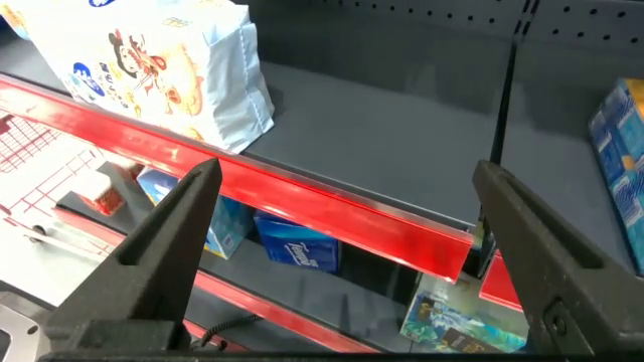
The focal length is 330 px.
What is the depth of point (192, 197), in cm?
10.0
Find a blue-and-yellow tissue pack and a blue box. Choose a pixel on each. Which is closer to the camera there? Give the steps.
Blue-and-yellow tissue pack: at (618, 121), depth: about 25.1 cm
Blue box: at (298, 246), depth: about 59.6 cm
Compare the depths: 25.1 < 59.6
Closer to the camera: blue-and-yellow tissue pack
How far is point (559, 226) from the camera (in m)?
0.088
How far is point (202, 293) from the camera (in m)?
1.039
